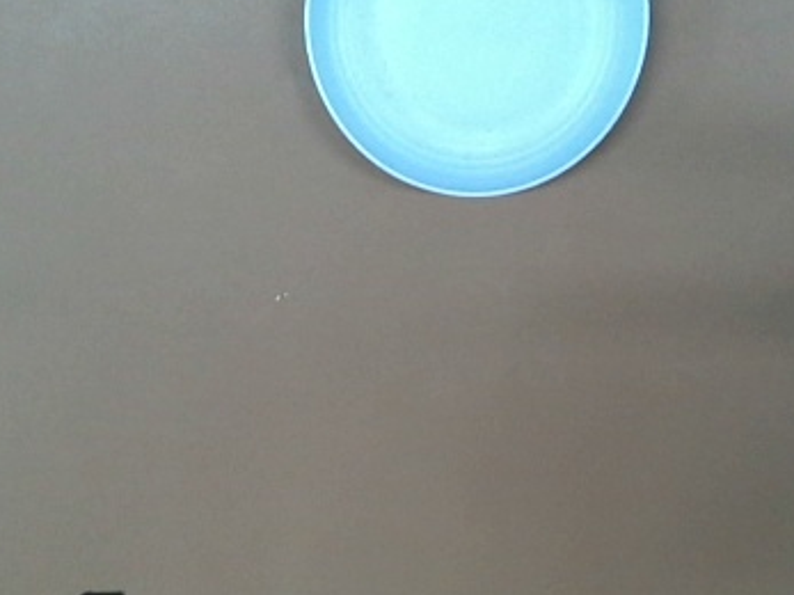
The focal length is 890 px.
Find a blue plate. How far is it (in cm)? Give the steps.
Location: (477, 17)
Opposite edges: (303, 18), (650, 18)
Apparent span = 650 − 303 = 347 px
Actual span ≈ 20.2 cm
Depth = focal length × actual span ÷ apparent span = 890 × 20.2 ÷ 347 = 51.8 cm
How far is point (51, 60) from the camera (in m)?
0.551
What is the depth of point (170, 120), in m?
0.560
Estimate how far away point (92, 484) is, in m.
0.643
